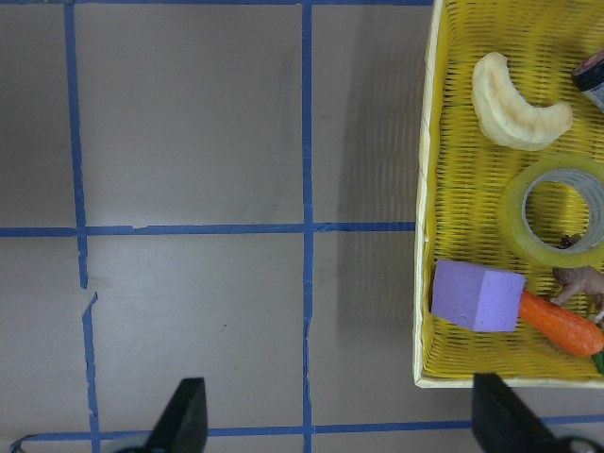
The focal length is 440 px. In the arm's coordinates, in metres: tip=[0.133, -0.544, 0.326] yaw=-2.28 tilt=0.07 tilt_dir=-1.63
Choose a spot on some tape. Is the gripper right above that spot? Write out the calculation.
Tape: pixel (578, 172)
Spot straight below the gripper: (302, 262)
Offset right in the image ≈ 0.267 m
Offset up in the image ≈ 0.090 m
Image right, in the arm's axes = (cos(yaw), sin(yaw)) = (cos(-2.28), sin(-2.28)) = (-0.651, -0.759)
Image up, in the arm's axes = (-sin(yaw), cos(yaw)) = (0.759, -0.651)
Move = offset right × image right + offset up × image up = 0.267 × (-0.651, -0.759) + 0.090 × (0.759, -0.651) = (-0.106, -0.261) m
New position = tip + move = (0.133, -0.544) + (-0.106, -0.261) = (0.027, -0.805) m
Distance to move = √((-0.106)² + (-0.261)²) = 0.282 m
Lined up (within 0.02 m)? 0.282 ≥ 0.02, so no
